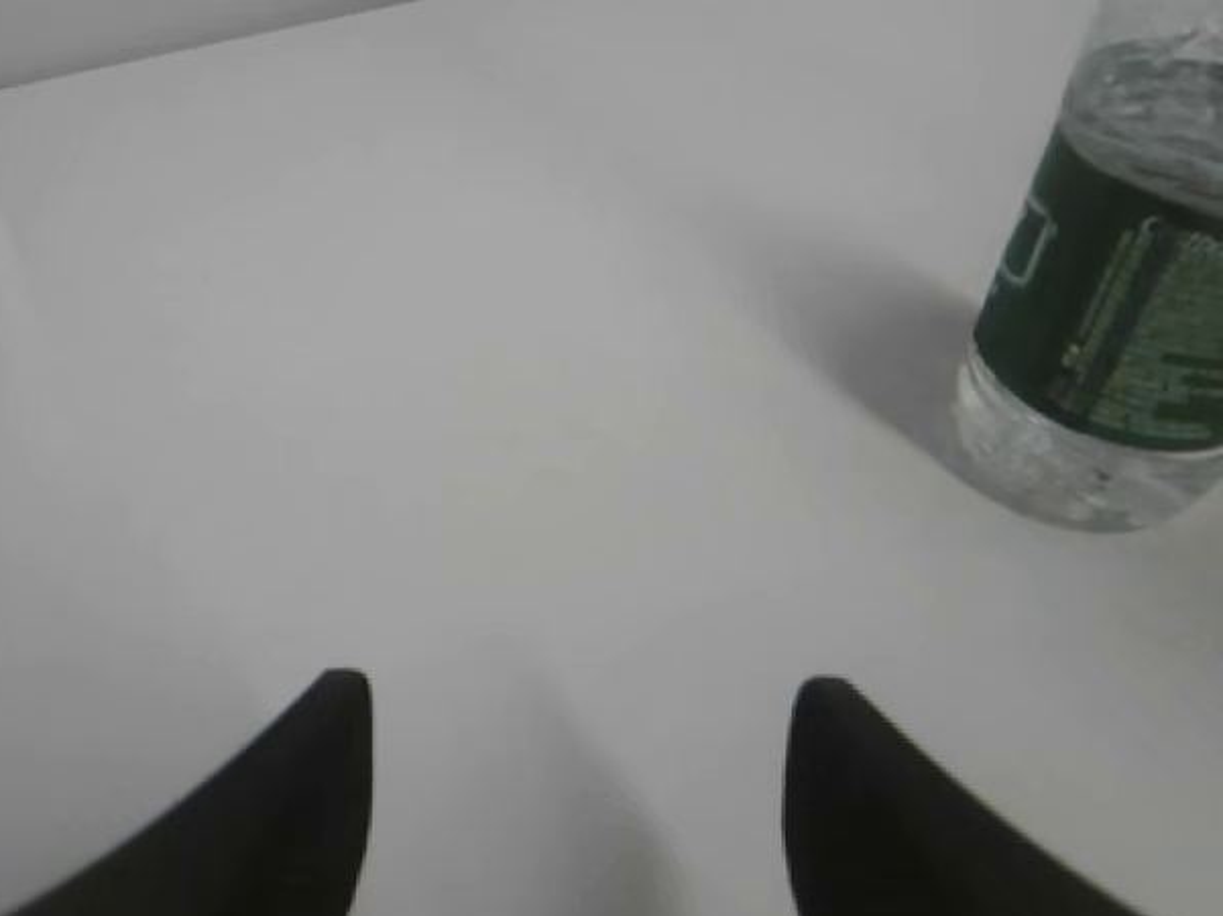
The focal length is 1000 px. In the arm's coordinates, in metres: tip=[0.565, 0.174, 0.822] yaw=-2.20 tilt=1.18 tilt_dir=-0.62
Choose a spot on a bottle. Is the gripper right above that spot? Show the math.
Bottle: at (1112, 306)
Going straight down, the gripper lands at: (589, 906)
Offset right in the picture ≈ 0.097 m
Offset up in the picture ≈ 0.091 m
Picture right, in the arm's axes = (cos(yaw), sin(yaw)) = (cos(-2.20), sin(-2.20)) = (-0.589, -0.808)
Picture up, in the arm's axes = (-sin(yaw), cos(yaw)) = (0.808, -0.589)
Move = offset right × picture right + offset up × picture up = 0.097 × (-0.589, -0.808) + 0.091 × (0.808, -0.589) = (0.016, -0.132) m
New position = tip + move = (0.565, 0.174) + (0.016, -0.132) = (0.581, 0.042) m
Distance to move = √(0.016² + (-0.132)²) = 0.133 m
Lined up (within 0.02 m)? 0.133 ≥ 0.02, so no
